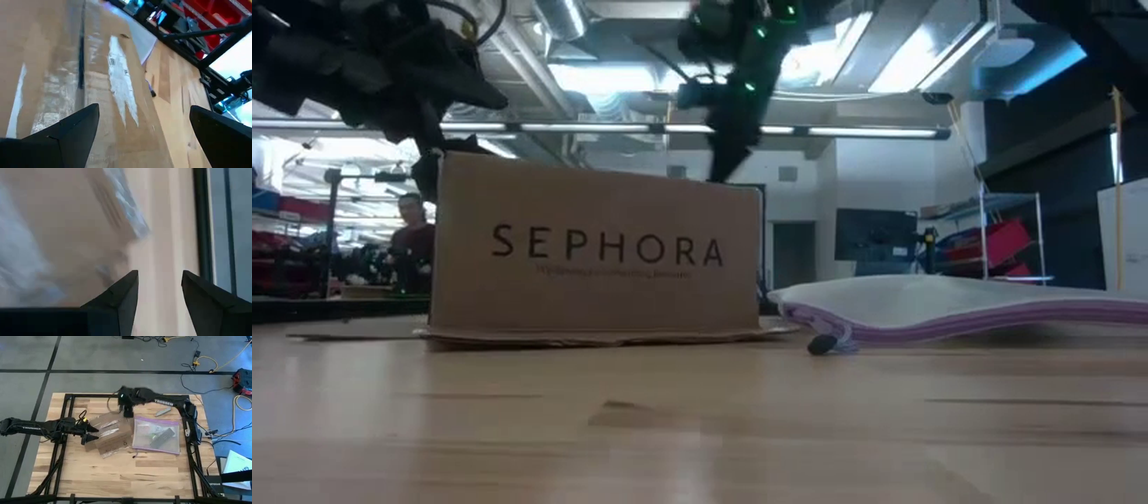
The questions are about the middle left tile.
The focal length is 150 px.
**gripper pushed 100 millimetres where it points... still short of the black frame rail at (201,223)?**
Yes

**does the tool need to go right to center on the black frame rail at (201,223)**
Yes

